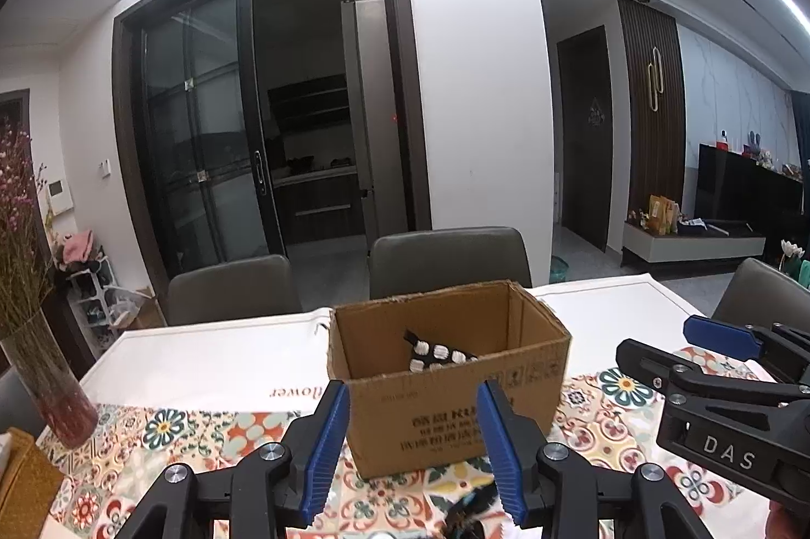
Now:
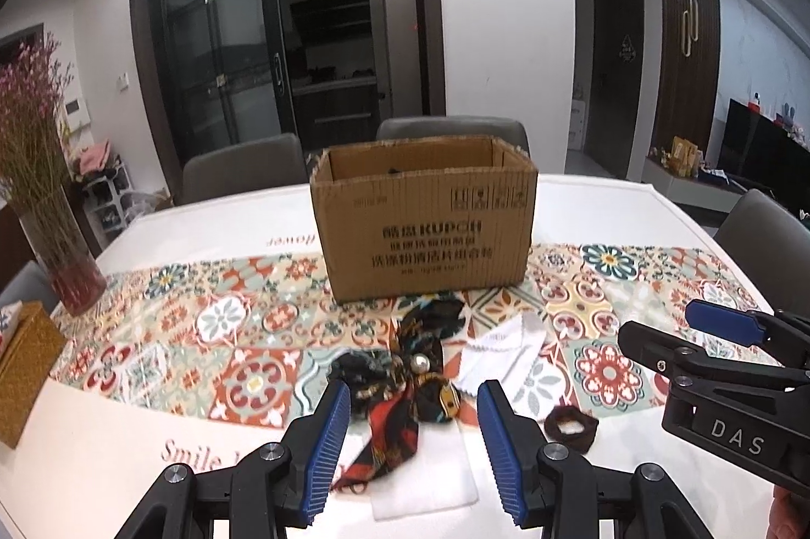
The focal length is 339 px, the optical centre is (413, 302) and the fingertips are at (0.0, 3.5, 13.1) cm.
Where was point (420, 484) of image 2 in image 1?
out of view
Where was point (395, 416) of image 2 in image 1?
out of view
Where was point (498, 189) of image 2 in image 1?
[532, 366]
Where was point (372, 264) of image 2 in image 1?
[401, 448]
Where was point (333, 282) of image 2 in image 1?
[359, 465]
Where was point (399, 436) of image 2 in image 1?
out of view
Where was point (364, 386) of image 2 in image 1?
out of view
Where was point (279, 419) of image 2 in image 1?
out of view
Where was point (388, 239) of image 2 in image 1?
[418, 427]
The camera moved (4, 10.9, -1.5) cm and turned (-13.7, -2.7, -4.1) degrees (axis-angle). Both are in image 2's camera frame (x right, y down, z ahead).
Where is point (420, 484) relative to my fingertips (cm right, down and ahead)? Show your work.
In image 1: out of view, so can't triangulate
Depth by eye ≈ 23.6 cm
Right of the camera ≈ 0.5 cm
Down from the camera ≈ 14.2 cm
From the fingertips = (right, down, depth) - fingertips = (0.5, 14.2, 23.6) - (0.0, 3.5, 13.1) = (0.5, 10.7, 10.5) cm
Between the fingers? no
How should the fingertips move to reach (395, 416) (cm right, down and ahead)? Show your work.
In image 1: out of view, so can't triangulate
Depth by eye ≈ 23.9 cm
Right of the camera ≈ -1.3 cm
Down from the camera ≈ 8.4 cm
From the fingertips = (right, down, depth) - fingertips = (-1.3, 8.4, 23.9) - (0.0, 3.5, 13.1) = (-1.3, 4.9, 10.8) cm
Between the fingers? no
